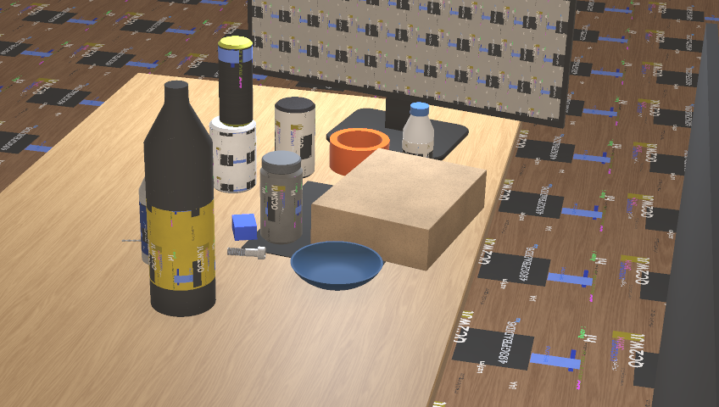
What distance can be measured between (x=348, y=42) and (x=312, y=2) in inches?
3.66

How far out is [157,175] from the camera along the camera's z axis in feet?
5.549

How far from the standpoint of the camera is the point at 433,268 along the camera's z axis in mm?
1916

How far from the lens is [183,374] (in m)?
1.645

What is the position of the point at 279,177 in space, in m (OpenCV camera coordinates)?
(-0.115, -0.037, 1.918)

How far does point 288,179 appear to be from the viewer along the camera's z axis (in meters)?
1.920

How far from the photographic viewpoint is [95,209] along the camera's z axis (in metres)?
2.061

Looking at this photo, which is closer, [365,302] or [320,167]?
[365,302]

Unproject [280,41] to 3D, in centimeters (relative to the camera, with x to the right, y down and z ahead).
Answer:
(-14.1, -28.8, 238.3)

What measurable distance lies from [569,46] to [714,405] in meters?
0.997

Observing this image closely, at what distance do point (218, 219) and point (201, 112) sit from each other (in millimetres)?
452

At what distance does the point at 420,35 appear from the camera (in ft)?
7.433

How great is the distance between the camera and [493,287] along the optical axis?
10.783ft

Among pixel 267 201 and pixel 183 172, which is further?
pixel 267 201

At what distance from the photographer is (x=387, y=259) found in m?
1.925

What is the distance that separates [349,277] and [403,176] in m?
0.236

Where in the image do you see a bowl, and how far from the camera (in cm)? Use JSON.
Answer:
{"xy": [337, 264], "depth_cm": 190.5}

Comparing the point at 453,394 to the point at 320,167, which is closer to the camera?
the point at 320,167
